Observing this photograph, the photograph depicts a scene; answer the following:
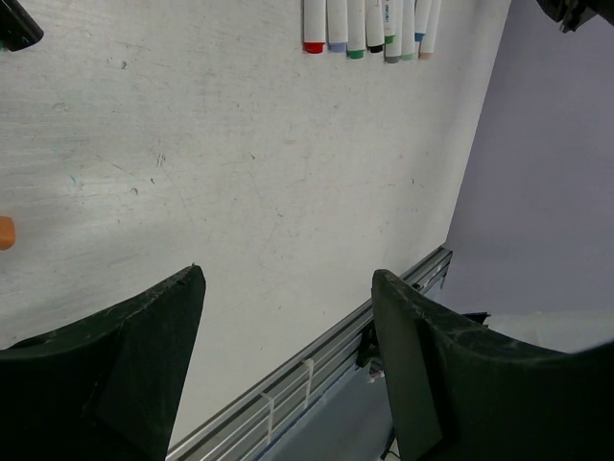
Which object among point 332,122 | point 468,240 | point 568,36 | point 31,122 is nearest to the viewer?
point 31,122

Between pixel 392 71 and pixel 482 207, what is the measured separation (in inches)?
19.58

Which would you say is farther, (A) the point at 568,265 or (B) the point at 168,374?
(A) the point at 568,265

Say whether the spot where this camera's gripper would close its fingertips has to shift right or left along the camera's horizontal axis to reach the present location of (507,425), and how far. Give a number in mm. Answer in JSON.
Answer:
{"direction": "right", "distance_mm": 37}

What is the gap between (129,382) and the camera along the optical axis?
8.8 cm

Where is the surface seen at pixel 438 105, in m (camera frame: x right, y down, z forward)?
(0.179, -0.166, 0.483)

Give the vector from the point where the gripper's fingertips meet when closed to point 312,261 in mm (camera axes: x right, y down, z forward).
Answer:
(17, 8, 193)

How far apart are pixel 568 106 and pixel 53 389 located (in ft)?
2.59

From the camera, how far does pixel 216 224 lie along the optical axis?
0.759 feet

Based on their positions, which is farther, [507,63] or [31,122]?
[507,63]

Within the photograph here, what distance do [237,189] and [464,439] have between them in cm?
19.3

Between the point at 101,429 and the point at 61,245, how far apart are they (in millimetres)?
110

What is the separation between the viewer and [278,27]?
221 mm

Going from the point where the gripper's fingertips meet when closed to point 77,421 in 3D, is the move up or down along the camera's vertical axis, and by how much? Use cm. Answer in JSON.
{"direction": "down", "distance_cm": 1.8}

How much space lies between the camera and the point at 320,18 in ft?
0.76

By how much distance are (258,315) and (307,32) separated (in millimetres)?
206

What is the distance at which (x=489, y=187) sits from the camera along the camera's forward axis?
28.86 inches

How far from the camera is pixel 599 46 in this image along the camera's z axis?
58.8 cm

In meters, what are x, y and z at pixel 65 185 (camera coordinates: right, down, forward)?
(-0.097, -0.020, 0.154)

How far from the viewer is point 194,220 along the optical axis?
8.49 inches

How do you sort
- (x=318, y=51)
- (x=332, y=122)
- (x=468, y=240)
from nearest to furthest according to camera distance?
(x=318, y=51) → (x=332, y=122) → (x=468, y=240)

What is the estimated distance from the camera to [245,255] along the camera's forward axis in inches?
10.36

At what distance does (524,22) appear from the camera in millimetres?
626

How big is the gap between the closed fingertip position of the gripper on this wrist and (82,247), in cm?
9.5

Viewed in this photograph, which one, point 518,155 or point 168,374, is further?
point 518,155

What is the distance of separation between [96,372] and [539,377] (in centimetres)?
7.6

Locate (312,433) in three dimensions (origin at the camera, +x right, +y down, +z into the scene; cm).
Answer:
(1.6, 26.0, 48.8)
